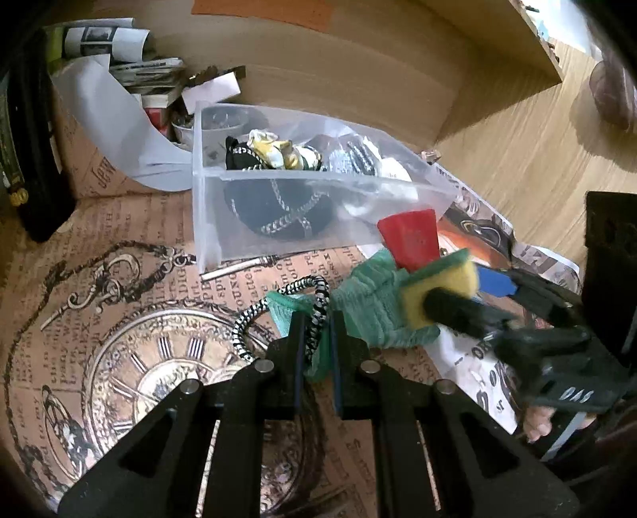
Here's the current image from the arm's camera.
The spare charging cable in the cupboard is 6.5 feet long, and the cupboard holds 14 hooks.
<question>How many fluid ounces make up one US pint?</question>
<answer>16 fluid ounces</answer>
<question>What is the distance between the camera and the point at x=372, y=307? Roughly is fine. Spell it out.</question>
<answer>Five inches</answer>
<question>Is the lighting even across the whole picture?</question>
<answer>No, some areas are brightly lit while the edges and corners are quite dark.</answer>
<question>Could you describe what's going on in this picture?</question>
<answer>Black gripper jaws reach toward a black-and-white cord and some green fabric on a surface printed with pocket watches, with a clear plastic bin of small items behind them.</answer>
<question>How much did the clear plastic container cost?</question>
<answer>Can't tell from the photo.</answer>
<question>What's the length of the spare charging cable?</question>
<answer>The spare charging cable is 6.5 feet long.</answer>
